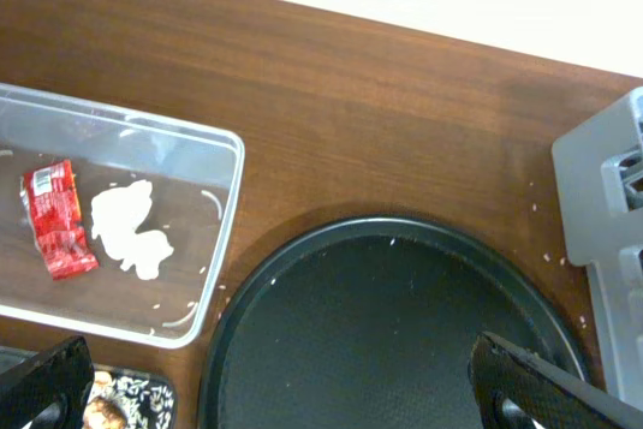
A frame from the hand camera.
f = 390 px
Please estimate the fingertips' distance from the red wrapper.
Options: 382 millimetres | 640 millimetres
382 millimetres
